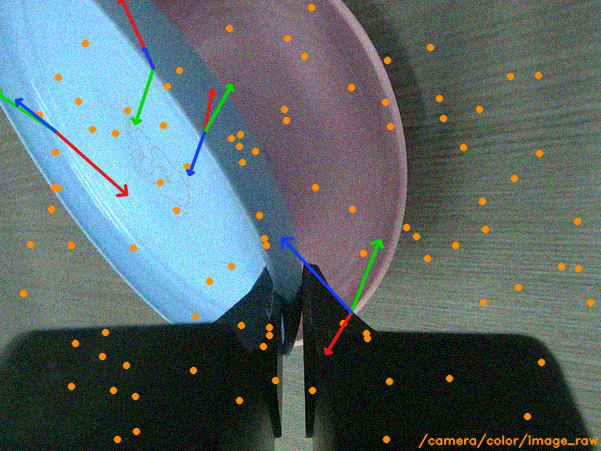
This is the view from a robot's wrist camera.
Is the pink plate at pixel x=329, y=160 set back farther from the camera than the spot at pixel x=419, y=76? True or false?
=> true
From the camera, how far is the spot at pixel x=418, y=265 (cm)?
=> 17.5 cm
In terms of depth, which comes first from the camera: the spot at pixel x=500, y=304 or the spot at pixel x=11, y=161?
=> the spot at pixel x=500, y=304
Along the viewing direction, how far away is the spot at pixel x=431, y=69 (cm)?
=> 14.7 cm
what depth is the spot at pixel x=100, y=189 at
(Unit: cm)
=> 21.1 cm
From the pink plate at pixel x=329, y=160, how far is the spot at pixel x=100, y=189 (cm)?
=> 13.5 cm
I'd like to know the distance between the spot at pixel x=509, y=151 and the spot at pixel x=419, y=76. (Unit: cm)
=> 4.7 cm
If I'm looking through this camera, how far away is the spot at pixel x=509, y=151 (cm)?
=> 14.3 cm
